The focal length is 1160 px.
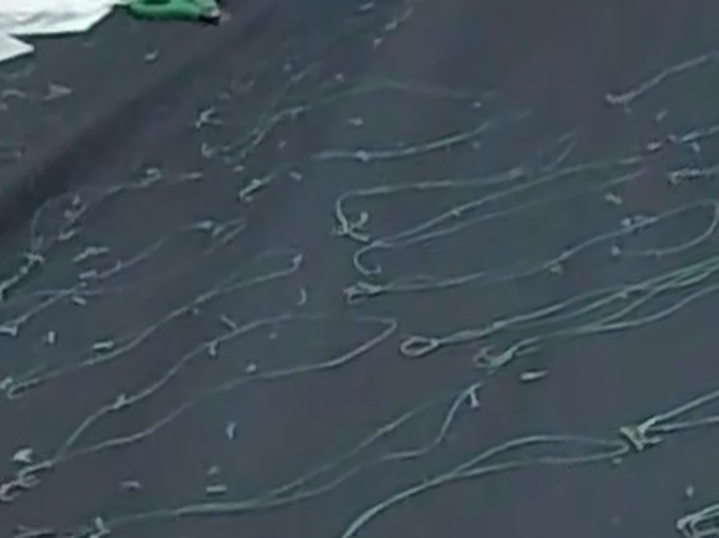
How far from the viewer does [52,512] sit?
0.343m

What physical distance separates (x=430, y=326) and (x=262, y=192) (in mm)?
138

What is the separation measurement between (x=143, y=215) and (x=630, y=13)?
0.318 metres

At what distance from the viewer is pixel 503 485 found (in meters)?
0.346

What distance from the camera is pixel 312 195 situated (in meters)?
0.506

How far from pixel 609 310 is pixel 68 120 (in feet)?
1.038

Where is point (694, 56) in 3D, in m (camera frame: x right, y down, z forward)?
(0.172, -0.109, 0.620)

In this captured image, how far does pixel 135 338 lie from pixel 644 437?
0.600 feet

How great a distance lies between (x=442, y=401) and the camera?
383 millimetres

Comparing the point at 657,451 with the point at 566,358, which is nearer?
the point at 657,451

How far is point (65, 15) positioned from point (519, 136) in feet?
1.247

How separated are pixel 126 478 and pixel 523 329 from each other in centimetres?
14.9

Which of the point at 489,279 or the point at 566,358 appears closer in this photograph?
the point at 566,358

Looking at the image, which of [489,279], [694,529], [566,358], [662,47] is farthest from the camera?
[662,47]

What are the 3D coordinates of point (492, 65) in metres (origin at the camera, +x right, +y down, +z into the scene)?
(0.067, -0.103, 0.601)

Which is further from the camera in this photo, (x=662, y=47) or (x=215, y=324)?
(x=662, y=47)

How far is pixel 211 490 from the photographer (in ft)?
1.136

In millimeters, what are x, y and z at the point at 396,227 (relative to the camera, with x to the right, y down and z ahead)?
(15, -17, 484)

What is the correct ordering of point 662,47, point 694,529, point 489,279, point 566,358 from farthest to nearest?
point 662,47 → point 489,279 → point 566,358 → point 694,529

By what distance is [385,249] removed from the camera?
473 millimetres

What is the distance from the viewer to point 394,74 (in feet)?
2.021

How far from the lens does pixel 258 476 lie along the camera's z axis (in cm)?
35.2

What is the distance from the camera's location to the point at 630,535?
32.2cm
